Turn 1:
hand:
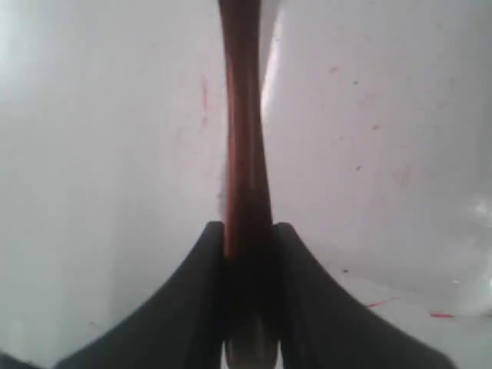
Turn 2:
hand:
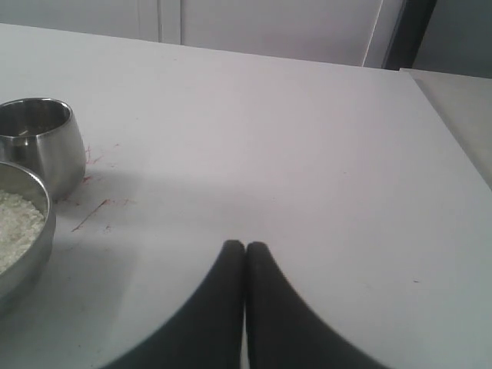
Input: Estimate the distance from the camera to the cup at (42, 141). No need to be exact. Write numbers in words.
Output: Thirty-two centimetres
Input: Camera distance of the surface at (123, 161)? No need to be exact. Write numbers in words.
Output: Forty-three centimetres
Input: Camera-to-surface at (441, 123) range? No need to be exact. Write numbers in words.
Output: Fifty-nine centimetres
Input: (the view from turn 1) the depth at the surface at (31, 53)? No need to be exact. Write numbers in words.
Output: Thirty-four centimetres
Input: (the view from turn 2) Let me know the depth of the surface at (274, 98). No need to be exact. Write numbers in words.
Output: Sixty centimetres
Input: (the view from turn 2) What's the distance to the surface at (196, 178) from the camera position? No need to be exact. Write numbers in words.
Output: Forty-two centimetres
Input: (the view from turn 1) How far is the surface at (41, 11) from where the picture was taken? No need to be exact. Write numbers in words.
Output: Thirty-three centimetres
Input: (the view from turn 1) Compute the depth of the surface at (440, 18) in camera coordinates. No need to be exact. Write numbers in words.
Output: Twenty-two centimetres
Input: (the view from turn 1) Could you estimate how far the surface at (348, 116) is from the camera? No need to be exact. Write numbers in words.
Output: Twenty-four centimetres
